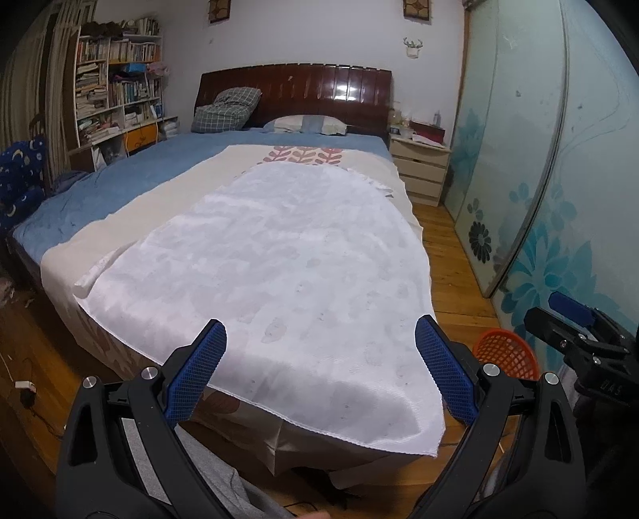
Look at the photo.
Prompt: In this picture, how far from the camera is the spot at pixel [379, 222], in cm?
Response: 51.9 centimetres

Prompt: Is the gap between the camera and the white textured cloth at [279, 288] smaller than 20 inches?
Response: yes

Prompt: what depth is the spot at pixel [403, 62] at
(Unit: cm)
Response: 156.2 centimetres

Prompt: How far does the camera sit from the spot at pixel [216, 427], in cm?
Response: 27.0 centimetres

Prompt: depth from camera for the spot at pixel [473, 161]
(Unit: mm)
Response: 1412 millimetres

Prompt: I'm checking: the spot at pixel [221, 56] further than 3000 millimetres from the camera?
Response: no

